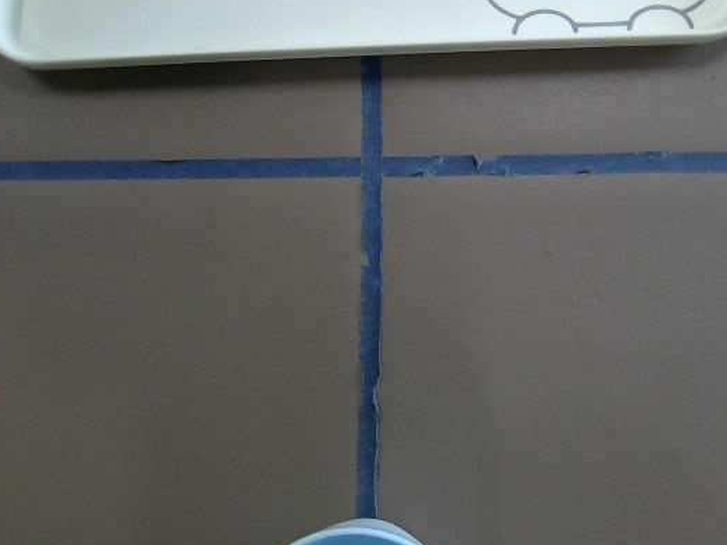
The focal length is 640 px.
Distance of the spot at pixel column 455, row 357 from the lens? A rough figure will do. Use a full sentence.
Relative to the camera, the spot at pixel column 455, row 357 sits at a depth of 28 cm.
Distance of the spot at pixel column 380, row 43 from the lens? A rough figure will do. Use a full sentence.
From the viewpoint of this photo, the spot at pixel column 380, row 43 is 30 cm away.
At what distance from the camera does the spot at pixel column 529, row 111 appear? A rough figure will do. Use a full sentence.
The image puts the spot at pixel column 529, row 111 at a depth of 30 cm.
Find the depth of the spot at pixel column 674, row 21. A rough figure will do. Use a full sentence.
Seen from the camera, the spot at pixel column 674, row 21 lies at a depth of 31 cm.
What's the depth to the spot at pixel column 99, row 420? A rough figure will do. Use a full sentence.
From the lens, the spot at pixel column 99, row 420 is about 28 cm away.
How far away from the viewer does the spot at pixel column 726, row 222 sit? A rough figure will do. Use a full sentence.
The range from the camera to the spot at pixel column 726, row 222 is 29 cm.
